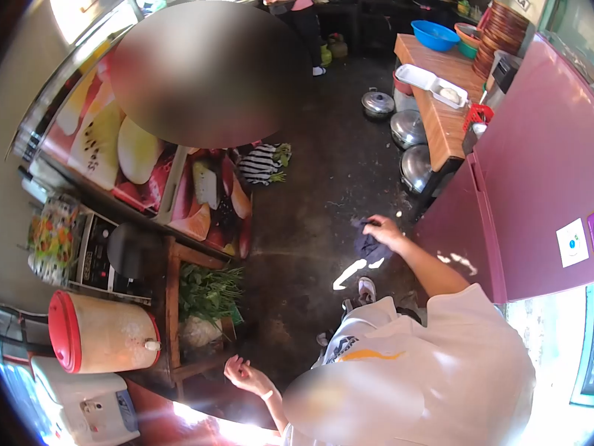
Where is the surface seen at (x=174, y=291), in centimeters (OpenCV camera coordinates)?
(-48.9, 26.8, 78.0)

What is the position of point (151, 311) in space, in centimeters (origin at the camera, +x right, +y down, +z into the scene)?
(-53.5, 32.2, 66.3)

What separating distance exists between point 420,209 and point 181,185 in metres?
1.292

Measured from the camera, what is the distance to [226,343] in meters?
1.177

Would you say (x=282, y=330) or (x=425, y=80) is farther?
(x=282, y=330)

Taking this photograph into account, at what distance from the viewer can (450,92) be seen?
79.6 cm

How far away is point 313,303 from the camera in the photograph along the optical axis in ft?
4.452

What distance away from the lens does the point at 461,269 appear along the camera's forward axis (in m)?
1.345

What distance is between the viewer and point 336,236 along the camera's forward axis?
1512mm

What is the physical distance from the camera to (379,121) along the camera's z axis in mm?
1761

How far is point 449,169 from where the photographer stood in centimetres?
81.0

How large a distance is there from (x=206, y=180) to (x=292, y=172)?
830mm

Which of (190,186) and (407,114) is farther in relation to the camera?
(407,114)

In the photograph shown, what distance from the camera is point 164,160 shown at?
0.713 metres

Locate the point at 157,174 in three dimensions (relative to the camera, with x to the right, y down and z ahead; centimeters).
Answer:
(-48.8, -16.1, 67.3)

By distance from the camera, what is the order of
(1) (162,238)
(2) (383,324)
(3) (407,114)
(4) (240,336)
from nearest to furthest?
(2) (383,324), (1) (162,238), (4) (240,336), (3) (407,114)

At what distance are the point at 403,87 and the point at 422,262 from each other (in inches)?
64.31

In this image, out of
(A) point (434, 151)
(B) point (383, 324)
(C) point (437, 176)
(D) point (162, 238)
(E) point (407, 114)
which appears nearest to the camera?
(B) point (383, 324)

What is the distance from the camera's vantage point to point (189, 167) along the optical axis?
86.5 centimetres

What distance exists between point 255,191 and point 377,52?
2.132 m

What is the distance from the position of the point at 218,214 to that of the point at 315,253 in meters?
0.680

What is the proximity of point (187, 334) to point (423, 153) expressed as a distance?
180.1cm
